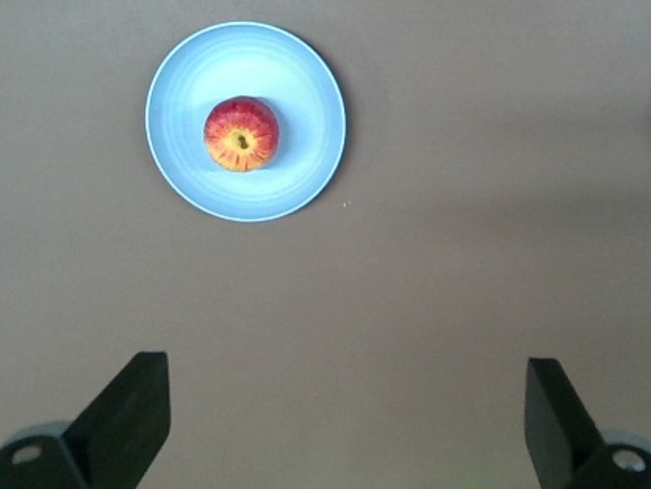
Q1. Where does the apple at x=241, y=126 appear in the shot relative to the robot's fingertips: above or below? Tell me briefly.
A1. In the shot, the apple at x=241, y=126 is above the robot's fingertips.

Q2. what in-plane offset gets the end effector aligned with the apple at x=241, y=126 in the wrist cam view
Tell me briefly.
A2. That's 12.4 centimetres to the left and 6.2 centimetres up.

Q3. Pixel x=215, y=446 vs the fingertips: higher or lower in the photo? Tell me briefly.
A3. Pixel x=215, y=446 is lower in the photo.

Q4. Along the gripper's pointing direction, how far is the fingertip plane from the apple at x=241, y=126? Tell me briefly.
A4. Around 40.1 centimetres forward.

